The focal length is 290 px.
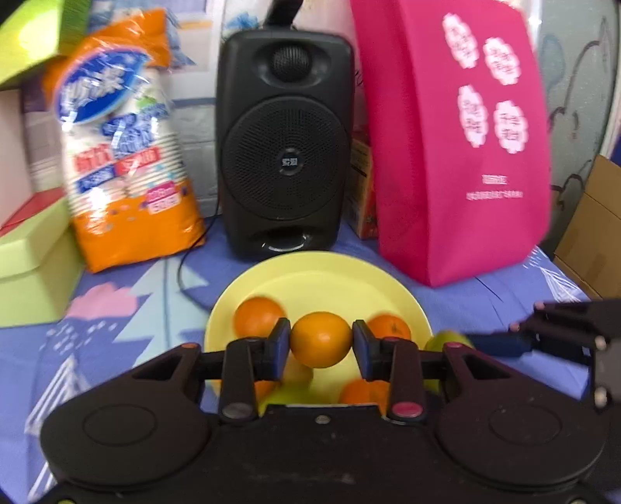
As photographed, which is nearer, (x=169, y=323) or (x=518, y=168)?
(x=169, y=323)

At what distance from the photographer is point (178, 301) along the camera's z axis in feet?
0.852

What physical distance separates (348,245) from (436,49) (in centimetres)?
25.6

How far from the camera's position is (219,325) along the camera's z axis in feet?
0.759

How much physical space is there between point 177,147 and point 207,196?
0.119 m

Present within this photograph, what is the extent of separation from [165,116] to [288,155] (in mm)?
148

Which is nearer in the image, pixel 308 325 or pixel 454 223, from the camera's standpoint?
pixel 308 325

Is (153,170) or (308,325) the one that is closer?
(308,325)

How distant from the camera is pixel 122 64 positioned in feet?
0.619

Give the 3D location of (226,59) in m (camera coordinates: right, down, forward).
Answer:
(-0.081, -0.170, 0.198)

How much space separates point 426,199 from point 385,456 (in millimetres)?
249

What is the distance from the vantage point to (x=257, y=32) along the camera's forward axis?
0.190 metres

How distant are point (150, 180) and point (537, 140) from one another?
52.6cm

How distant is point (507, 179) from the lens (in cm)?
32.4

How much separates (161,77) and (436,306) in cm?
39.3

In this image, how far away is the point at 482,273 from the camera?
345 mm

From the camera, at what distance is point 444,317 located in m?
0.279

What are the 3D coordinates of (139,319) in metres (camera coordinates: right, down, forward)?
(-0.173, 0.060, 0.234)

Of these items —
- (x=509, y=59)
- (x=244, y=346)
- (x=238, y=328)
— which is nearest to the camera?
(x=244, y=346)

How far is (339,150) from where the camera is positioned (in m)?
0.266

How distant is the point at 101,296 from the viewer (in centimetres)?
24.2

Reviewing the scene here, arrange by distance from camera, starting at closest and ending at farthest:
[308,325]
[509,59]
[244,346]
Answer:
[244,346]
[308,325]
[509,59]

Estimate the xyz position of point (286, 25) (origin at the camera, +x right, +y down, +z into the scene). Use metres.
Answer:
(-0.037, -0.256, 0.243)
